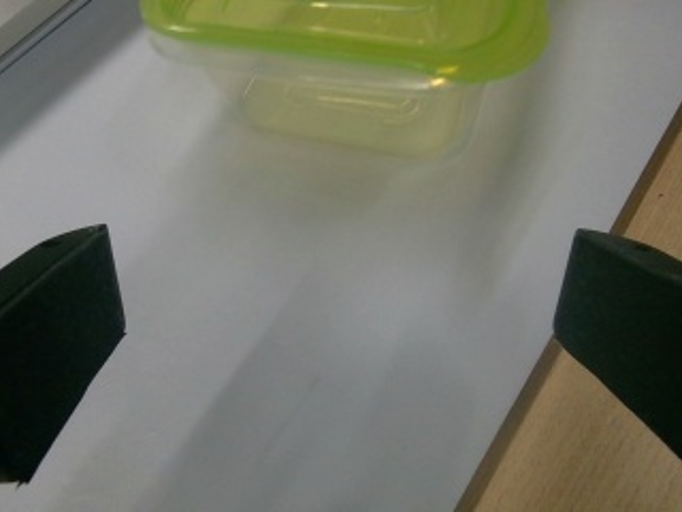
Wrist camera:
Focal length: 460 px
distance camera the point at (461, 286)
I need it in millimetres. The camera is 137 millimetres from the point at (461, 286).
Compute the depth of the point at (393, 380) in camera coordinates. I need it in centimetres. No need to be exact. 13 centimetres, roughly.
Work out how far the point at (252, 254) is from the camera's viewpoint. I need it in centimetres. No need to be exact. Its depth is about 15 centimetres.
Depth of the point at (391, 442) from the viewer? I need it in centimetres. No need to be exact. Estimated at 12 centimetres.
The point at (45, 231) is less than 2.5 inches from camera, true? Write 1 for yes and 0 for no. 0
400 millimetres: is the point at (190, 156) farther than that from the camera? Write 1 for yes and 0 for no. 0
